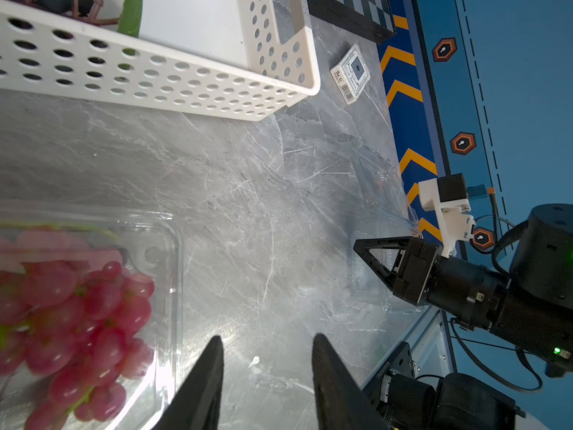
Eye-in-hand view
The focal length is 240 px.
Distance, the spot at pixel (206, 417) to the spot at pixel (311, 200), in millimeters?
284
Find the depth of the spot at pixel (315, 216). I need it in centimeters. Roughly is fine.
33
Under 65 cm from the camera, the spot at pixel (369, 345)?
yes
